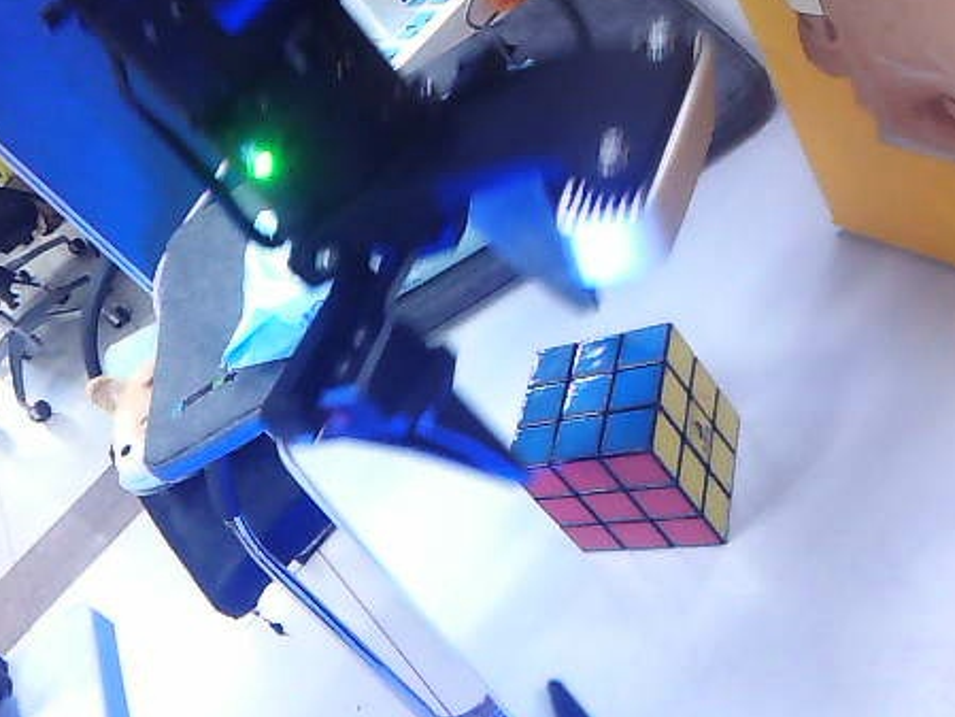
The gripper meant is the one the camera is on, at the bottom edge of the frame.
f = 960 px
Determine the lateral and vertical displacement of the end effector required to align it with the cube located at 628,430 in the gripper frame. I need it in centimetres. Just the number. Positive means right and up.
[9.2, -11.9]
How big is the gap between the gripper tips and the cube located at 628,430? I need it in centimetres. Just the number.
24.8
